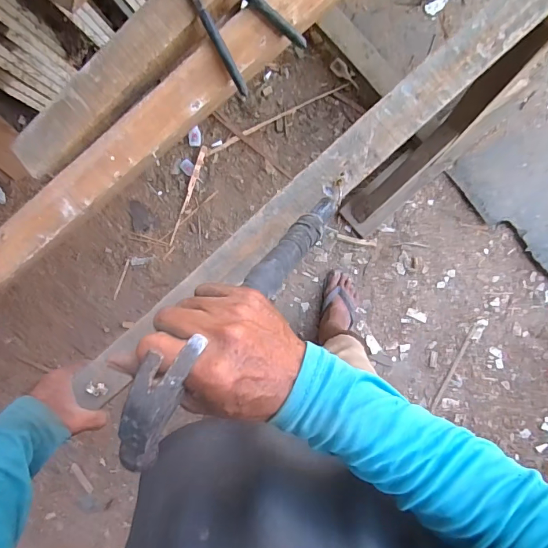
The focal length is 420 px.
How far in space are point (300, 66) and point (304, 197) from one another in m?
0.973

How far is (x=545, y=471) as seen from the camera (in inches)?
48.38

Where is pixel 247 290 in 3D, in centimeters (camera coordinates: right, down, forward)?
(-1.9, 1.2, 28.6)

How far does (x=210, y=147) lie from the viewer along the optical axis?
130.5 cm

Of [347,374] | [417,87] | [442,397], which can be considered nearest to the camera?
[347,374]

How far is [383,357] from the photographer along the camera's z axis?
126.1cm

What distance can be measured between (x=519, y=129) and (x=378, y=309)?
2.070ft

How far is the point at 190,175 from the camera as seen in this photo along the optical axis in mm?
1300

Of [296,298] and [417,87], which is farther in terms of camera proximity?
[296,298]

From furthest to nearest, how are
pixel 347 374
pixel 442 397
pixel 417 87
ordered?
pixel 442 397
pixel 417 87
pixel 347 374

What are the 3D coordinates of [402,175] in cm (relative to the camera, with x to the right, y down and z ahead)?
(32.4, -24.6, 111.1)

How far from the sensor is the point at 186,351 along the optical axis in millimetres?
217

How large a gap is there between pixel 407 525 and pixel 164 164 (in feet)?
3.907

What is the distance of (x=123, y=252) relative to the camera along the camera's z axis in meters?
1.282

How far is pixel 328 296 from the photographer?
1224 mm

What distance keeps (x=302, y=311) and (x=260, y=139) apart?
1.734ft

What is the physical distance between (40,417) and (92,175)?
0.993 ft

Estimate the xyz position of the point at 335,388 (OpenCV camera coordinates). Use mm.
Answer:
(42, 81, 289)

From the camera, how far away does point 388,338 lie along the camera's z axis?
4.157 feet

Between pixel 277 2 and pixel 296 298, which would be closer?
pixel 277 2

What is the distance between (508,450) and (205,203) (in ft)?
3.872

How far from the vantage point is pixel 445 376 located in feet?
4.094

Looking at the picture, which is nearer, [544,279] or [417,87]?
[417,87]
